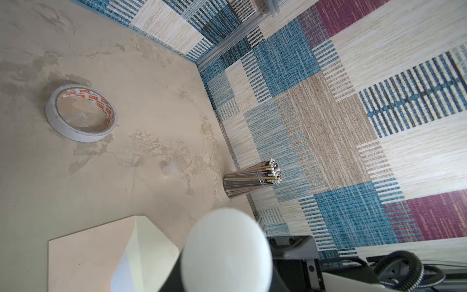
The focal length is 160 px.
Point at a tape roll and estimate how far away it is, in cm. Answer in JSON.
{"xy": [68, 90], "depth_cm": 26.6}
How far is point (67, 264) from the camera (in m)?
0.21
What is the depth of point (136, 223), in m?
0.29
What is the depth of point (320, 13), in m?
0.58
